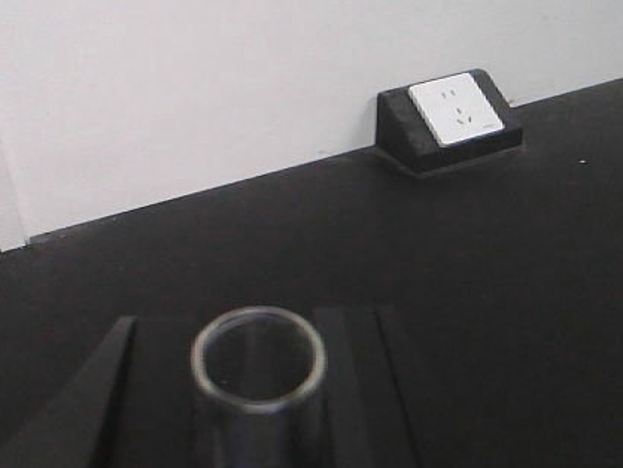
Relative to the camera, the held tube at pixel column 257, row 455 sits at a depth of 0.090 meters.
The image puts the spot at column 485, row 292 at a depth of 0.654 meters.
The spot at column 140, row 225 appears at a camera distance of 0.750 meters.
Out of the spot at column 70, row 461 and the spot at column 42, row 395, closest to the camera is the spot at column 70, row 461.
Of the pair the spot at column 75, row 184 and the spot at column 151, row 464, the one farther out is the spot at column 75, row 184.
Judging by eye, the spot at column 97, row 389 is 0.094 meters from the camera.
